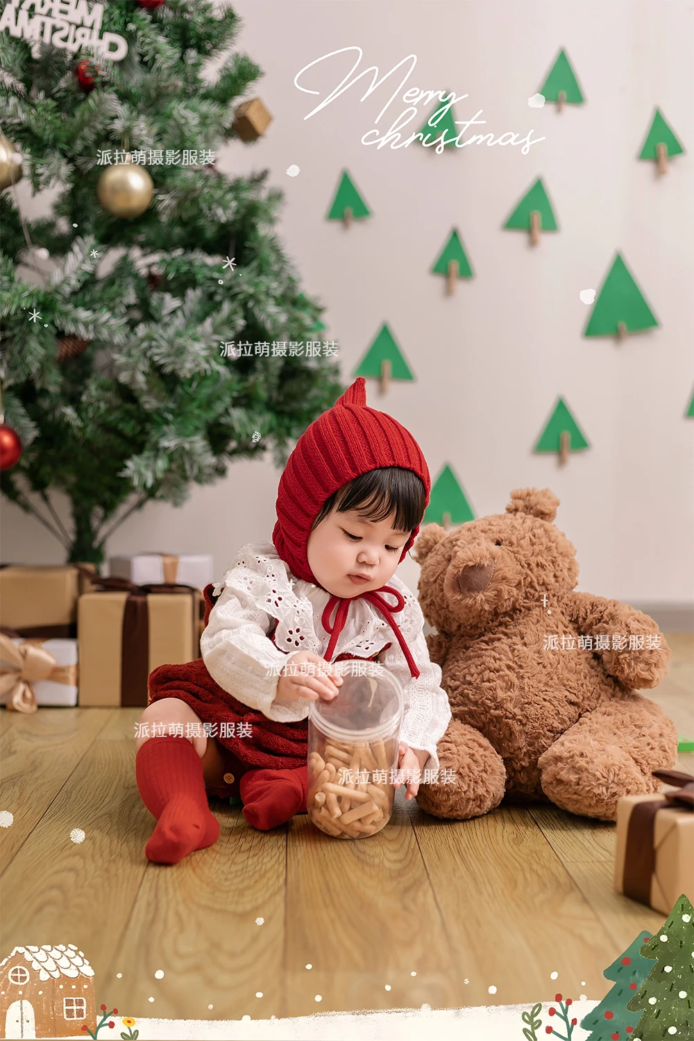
Query: Tell me the distance between the brown ribbon at pixel 137,635 and the clear plastic jar at pixel 354,753.
A. 1.7ft B. 0.7ft C. 0.4ft D. 1.0ft
Result: A
Query: Is the clear plastic jar at less than 1.6ft from the camera?
A. No B. Yes
Result: A
Query: Need depth of the brown teddy bear from the camera.
A. 4.4ft B. 8.5ft C. 16.4ft D. 2.3ft
Result: A
Query: Of the two, the red knee-high sock at pixel 175,799 and the white gift box with ribbon at pixel 164,568, which one is farther back?
A. the red knee-high sock B. the white gift box with ribbon
Result: B
Query: Camera distance of pixel 519,389?
A. 2.9ft B. 5.6ft
Result: B
